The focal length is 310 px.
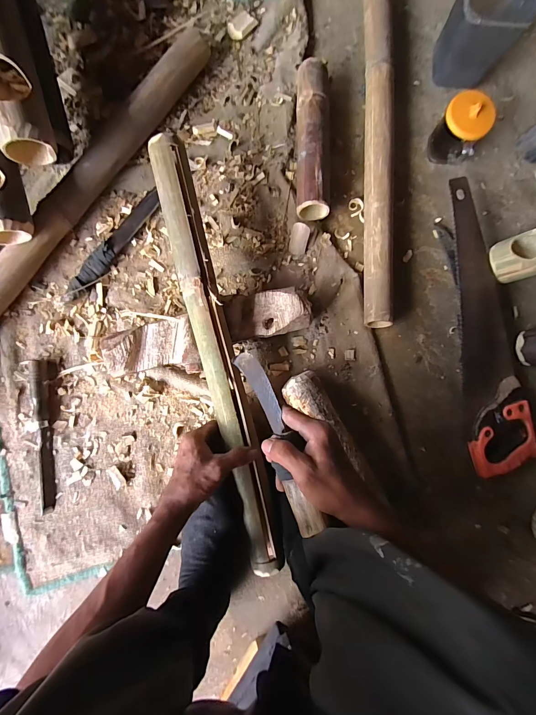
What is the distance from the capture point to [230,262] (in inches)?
22.13

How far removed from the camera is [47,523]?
501 mm

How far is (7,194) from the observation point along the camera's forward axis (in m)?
0.438

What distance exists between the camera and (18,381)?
1.697 ft

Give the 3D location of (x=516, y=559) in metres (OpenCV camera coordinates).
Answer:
(0.422, 0.343, 0.535)

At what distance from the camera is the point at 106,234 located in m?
0.547

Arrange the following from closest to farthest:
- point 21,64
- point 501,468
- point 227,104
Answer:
point 21,64 → point 501,468 → point 227,104

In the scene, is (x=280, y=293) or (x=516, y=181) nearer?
(x=280, y=293)

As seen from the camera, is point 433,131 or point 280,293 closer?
point 280,293

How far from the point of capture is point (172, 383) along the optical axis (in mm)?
535

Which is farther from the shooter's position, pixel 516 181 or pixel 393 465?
pixel 516 181

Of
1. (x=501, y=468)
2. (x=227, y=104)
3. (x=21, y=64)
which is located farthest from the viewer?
(x=227, y=104)

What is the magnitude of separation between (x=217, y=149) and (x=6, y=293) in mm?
433

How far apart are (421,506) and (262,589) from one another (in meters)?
0.301

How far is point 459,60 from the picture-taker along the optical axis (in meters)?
0.526

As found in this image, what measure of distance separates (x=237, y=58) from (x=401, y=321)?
0.573 m

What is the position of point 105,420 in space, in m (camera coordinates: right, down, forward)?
(-0.272, 0.106, 0.527)

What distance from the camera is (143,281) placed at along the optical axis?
55.0cm

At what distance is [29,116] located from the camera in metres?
0.410

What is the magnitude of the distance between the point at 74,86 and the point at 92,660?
793 mm

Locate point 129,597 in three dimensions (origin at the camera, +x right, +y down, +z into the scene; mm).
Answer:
(-147, 257, 336)

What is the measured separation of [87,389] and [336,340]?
43.3 cm

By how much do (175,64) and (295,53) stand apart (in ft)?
0.732
